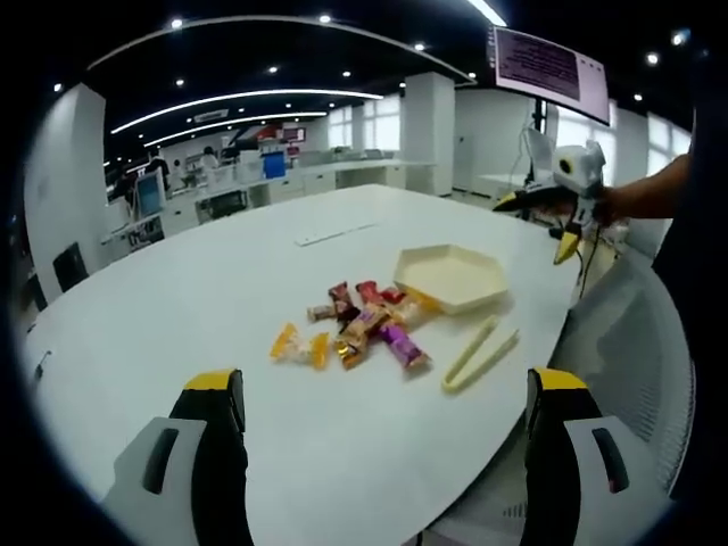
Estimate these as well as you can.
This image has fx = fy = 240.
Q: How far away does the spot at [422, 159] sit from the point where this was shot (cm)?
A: 420.4 centimeters.
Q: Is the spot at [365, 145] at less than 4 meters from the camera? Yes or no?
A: No.
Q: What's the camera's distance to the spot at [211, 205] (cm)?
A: 249.9 centimeters.
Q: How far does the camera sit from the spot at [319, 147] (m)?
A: 6.156 meters.
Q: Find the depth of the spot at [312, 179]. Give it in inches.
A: 95.3 inches.
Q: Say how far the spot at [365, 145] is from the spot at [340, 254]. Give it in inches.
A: 251.8 inches.
